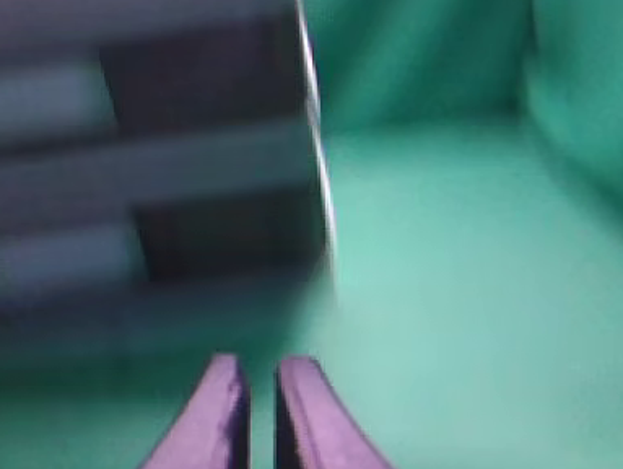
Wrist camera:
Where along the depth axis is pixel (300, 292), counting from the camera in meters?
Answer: 0.443
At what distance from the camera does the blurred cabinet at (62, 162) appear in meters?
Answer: 0.397
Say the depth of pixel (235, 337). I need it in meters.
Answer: 0.413
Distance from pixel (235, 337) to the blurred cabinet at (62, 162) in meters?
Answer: 0.126
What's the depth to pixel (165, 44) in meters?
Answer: 0.365
